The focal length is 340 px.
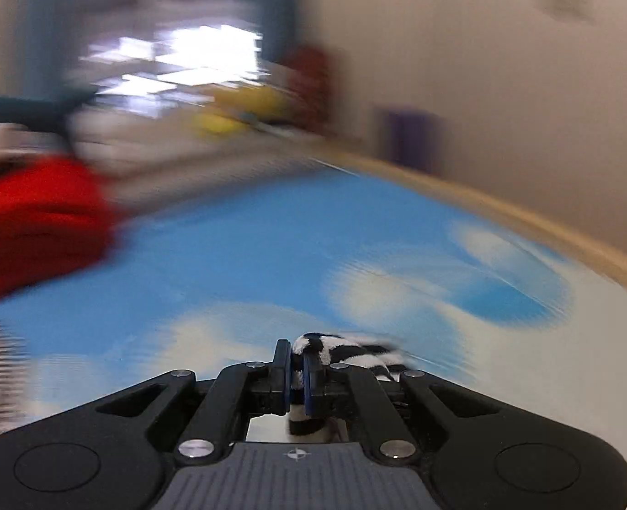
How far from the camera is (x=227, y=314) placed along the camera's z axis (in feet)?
1.626

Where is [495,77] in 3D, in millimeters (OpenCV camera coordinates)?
(616, -604, 921)

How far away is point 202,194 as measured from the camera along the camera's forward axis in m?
1.079

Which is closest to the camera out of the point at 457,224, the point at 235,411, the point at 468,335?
the point at 235,411

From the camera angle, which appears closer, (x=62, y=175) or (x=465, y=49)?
(x=62, y=175)

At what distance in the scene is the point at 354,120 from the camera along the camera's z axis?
138.4 centimetres

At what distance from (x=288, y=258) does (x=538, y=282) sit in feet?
1.547

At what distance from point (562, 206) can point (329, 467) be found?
1.146 metres

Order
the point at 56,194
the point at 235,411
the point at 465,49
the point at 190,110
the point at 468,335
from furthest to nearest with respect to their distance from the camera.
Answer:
the point at 190,110 → the point at 465,49 → the point at 56,194 → the point at 468,335 → the point at 235,411

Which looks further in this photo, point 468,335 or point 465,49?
point 465,49

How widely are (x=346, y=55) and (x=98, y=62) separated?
1405mm

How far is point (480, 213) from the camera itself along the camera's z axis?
0.792 meters

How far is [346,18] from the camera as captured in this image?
129.0 centimetres

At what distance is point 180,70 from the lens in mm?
1695

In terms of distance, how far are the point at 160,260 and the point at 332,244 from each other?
367 mm

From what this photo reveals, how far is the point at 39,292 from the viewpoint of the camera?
1.919 feet

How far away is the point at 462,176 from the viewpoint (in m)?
1.168

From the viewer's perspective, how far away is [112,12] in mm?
1362

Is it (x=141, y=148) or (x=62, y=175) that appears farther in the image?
(x=141, y=148)

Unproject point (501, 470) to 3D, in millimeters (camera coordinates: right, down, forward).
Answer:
(34, 38, 45)

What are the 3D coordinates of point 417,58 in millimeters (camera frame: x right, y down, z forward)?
(407, -760, 1120)

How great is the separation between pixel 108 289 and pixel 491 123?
3.981ft

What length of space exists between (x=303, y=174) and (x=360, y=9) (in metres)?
0.835
